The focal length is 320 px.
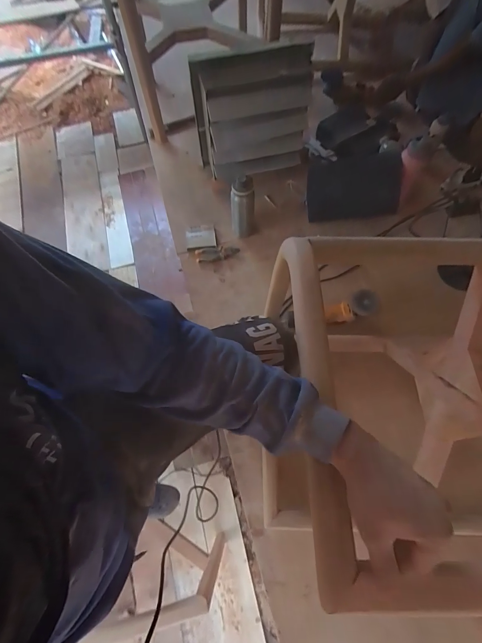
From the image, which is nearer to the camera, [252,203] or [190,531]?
[252,203]

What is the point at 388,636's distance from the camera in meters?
0.747

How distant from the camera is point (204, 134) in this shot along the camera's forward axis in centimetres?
111.9

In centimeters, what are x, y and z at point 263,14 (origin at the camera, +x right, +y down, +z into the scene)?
(9.2, -123.1, 127.1)

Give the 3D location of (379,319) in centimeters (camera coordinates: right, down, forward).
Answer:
(42.3, -0.5, 96.6)

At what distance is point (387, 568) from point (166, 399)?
0.271m

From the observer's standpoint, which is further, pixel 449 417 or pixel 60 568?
pixel 449 417

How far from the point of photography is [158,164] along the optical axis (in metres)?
1.370

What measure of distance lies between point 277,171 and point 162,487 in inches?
52.62

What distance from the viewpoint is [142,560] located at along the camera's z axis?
136.7 cm

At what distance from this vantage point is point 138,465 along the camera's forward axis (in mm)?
461

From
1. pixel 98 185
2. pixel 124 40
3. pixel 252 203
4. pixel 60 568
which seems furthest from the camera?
pixel 98 185

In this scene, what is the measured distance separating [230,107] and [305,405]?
1056 mm

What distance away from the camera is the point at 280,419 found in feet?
1.064

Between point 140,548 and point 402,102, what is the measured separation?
7.428ft

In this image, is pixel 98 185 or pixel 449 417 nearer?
pixel 449 417

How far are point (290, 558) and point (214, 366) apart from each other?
72.2 cm

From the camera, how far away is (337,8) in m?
1.618

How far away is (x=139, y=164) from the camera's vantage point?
2.415 metres

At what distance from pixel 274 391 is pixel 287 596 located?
741 mm

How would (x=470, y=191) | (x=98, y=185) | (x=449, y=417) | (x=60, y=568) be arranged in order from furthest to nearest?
1. (x=98, y=185)
2. (x=470, y=191)
3. (x=449, y=417)
4. (x=60, y=568)

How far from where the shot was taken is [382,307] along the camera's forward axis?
0.965 m

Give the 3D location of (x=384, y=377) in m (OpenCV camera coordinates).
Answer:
(0.390, 0.153, 0.863)
